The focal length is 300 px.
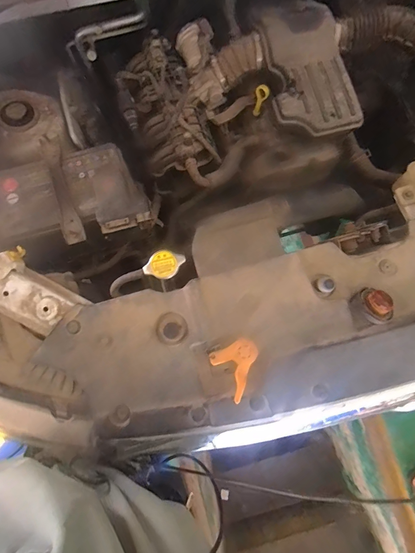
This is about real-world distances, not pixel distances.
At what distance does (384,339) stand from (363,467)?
1497 mm

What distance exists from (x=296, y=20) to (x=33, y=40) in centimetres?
54.7

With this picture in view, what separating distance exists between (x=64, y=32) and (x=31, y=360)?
2.241 ft

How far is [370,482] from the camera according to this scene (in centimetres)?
146.3

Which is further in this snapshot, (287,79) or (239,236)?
(287,79)

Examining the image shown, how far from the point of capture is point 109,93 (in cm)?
82.7

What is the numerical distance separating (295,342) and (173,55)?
62.9cm

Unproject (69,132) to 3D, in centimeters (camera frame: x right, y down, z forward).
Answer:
(-30.4, -31.8, 67.1)

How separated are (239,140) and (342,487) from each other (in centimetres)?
199.9

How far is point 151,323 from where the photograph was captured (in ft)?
1.419

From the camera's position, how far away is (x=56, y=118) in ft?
2.222

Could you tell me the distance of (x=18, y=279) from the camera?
1.456 feet

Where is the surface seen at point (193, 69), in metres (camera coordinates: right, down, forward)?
(-0.027, -0.408, 0.599)

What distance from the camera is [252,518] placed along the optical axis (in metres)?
1.799

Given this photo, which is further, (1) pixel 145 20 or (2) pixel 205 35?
(1) pixel 145 20

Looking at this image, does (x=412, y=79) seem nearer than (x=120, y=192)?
No

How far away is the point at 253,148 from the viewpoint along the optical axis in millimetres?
655

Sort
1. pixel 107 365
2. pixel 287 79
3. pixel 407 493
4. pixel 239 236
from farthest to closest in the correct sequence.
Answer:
pixel 407 493
pixel 287 79
pixel 239 236
pixel 107 365

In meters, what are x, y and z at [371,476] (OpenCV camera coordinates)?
(0.784, 0.954, 1.452)

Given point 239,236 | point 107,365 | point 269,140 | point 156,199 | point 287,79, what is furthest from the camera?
point 156,199

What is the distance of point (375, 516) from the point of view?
56.52 inches

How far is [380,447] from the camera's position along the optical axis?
1.402 metres

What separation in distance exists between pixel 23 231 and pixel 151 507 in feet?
1.551
